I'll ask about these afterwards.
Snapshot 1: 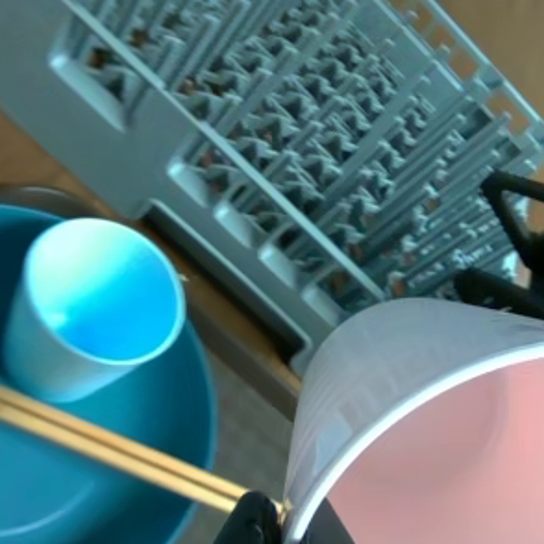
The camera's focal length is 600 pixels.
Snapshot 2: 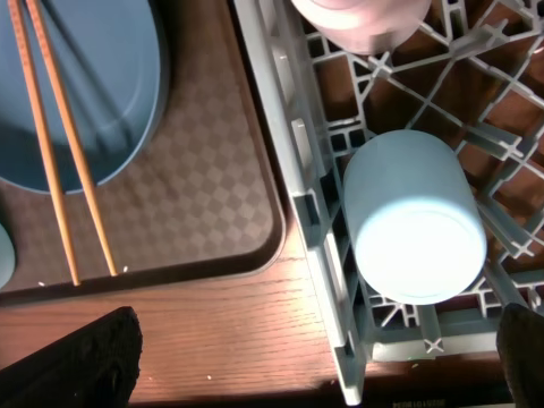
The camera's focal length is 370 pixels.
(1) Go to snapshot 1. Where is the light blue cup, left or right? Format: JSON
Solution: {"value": "left"}
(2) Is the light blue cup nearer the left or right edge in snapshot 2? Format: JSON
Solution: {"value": "right"}
